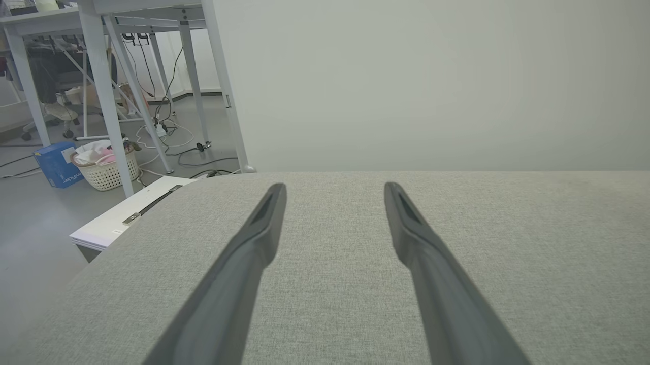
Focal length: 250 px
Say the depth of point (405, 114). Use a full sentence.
Point (405, 114) has a depth from the camera of 60.8 centimeters.
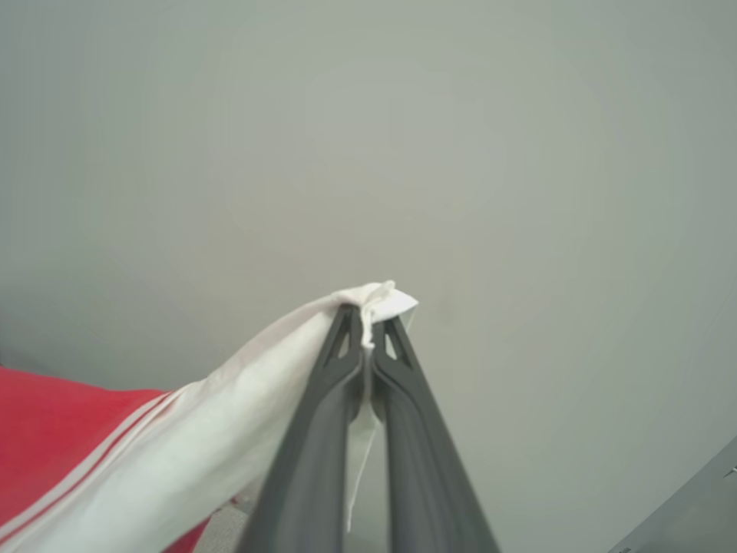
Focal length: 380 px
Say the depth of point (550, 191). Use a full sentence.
Point (550, 191) has a depth from the camera of 40.3 centimeters.
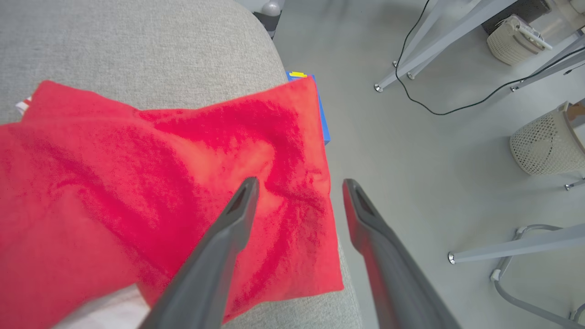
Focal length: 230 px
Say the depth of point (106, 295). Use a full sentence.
Point (106, 295) has a depth from the camera of 13.8 centimeters.
